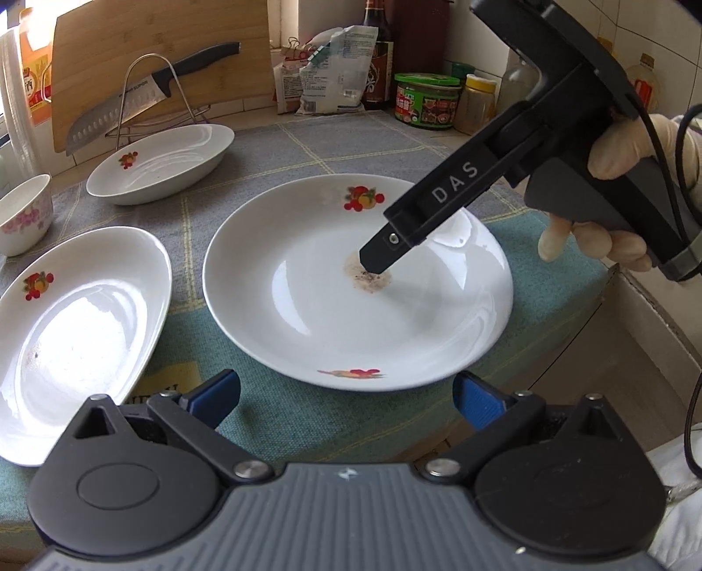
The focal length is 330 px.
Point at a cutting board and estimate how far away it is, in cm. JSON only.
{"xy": [176, 53], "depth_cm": 32.3}
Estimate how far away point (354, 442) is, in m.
0.152
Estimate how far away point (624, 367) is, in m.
0.316
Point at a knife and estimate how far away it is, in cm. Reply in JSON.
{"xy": [149, 101], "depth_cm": 33.8}
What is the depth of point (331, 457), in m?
0.150
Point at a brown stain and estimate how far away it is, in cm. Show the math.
Pixel: (374, 281)
Endpoints: (344, 262), (384, 288)
Size in pixels = sqrt((384 - 344)^2 + (288 - 262)^2) = 48 px
Actual size: about 3.2 cm
Depth = focal length * actual size / size in pixels = 330 * 3.2 / 48 = 22.0 cm
